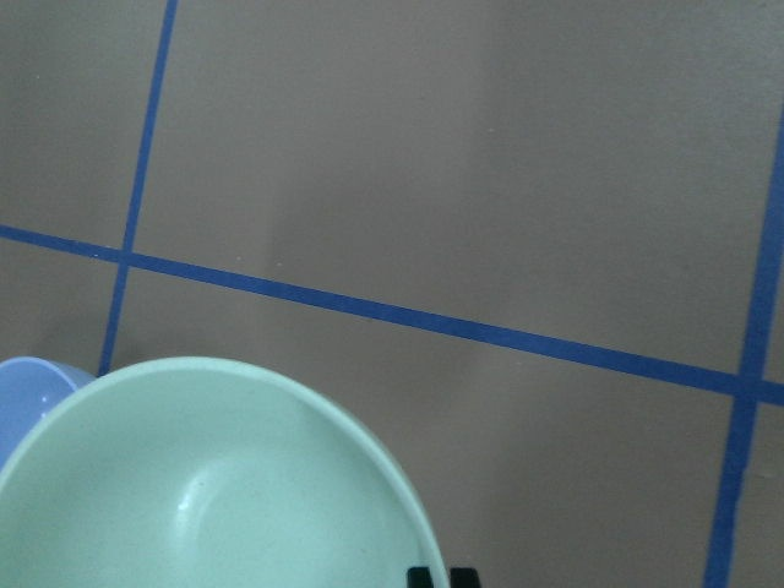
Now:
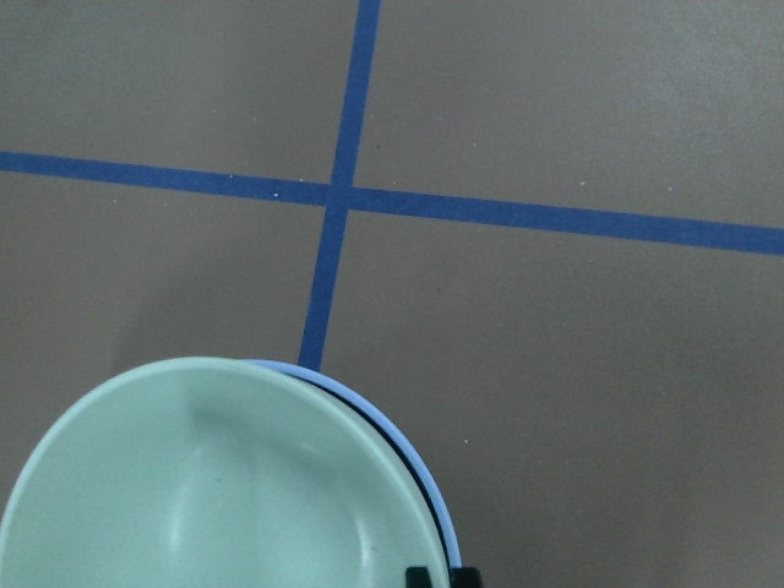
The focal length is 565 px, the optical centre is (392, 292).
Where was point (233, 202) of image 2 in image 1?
[77, 259]
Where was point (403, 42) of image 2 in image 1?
[163, 164]
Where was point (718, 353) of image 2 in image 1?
[293, 365]
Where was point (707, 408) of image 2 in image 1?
hidden
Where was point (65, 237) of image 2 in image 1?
[1, 274]
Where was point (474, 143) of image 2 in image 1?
[191, 230]
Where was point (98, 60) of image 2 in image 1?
[20, 167]
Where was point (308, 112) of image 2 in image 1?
[114, 206]
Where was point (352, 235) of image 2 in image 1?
[130, 282]
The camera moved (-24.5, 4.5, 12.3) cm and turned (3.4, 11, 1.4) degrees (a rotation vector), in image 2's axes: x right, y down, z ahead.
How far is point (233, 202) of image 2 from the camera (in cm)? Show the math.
In image 1: (77, 259)
Lens distortion: small
Corrected for the turn = (77, 259) rotated by (-3.4, -11, -1.4) degrees = (-84, 301)
Disparity in x = -84 − 233 = -317 px
Pixels from centre = -84 − 392 = -476 px
Depth = (focal length × move right − pixels from centre × move ahead) / disparity = (565 × (-24.5) − (-476) × 12.3) / (-317) = (-13842.5 − (-5854.8)) / (-317) = -7987.7 / (-317) = 25.2 cm
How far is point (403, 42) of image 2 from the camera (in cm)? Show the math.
In image 1: (163, 164)
Lens distortion: small
Corrected for the turn = (163, 164) rotated by (-3.4, -11, -1.4) degrees = (25, 195)
Disparity in x = 25 − 403 = -378 px
Pixels from centre = 25 − 392 = -367 px
Depth = (focal length × move right − pixels from centre × move ahead) / disparity = (565 × (-24.5) − (-367) × 12.3) / (-378) = (-13842.5 − (-4514.1)) / (-378) = -9328.4 / (-378) = 24.7 cm
